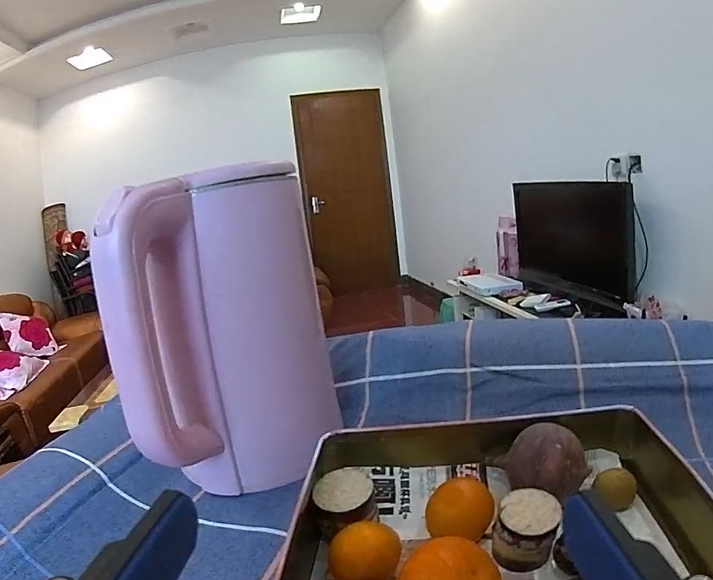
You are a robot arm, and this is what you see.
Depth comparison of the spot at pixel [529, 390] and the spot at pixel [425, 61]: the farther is the spot at pixel [425, 61].
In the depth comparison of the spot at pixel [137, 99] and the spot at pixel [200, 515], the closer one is the spot at pixel [200, 515].
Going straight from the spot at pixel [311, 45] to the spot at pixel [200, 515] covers 4.59 metres.
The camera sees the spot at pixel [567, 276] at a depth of 1.74 metres.
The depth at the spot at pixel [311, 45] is 3.99 metres.
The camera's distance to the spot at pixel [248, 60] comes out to 3.89 metres.
